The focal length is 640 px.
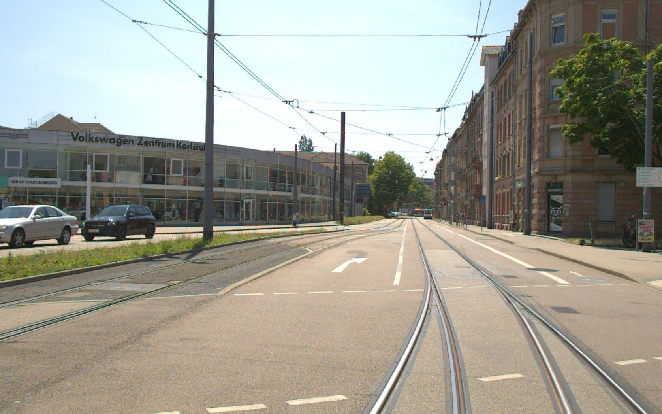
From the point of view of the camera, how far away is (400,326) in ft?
29.1

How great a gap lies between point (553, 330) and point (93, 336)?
606cm

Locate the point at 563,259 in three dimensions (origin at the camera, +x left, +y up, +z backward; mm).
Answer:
(-8745, -1862, -24003)

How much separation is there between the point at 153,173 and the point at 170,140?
255 inches

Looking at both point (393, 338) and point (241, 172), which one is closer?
point (393, 338)

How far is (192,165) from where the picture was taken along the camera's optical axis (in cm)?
6066

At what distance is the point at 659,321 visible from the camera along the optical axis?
10.0m

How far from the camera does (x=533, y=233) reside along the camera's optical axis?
4338cm

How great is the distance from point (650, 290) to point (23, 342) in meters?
13.2

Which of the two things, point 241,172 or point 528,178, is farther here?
point 241,172

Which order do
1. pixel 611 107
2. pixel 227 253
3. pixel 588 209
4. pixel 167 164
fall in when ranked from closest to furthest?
pixel 227 253, pixel 611 107, pixel 588 209, pixel 167 164

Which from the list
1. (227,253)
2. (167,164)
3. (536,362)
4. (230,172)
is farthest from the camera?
(230,172)

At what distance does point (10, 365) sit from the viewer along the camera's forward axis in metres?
6.02

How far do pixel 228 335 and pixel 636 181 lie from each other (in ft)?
75.0

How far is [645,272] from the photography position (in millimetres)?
18165

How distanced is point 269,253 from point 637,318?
48.0ft

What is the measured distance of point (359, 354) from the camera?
22.8ft

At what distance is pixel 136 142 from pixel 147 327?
4879 centimetres

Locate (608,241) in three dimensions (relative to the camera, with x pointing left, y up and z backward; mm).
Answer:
(-15900, -1876, -36566)

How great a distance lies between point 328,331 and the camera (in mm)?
8208

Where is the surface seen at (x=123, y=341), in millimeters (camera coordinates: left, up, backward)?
(2326, -1431, -7125)

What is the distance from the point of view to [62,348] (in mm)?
6782

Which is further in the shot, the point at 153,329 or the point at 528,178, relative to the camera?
the point at 528,178
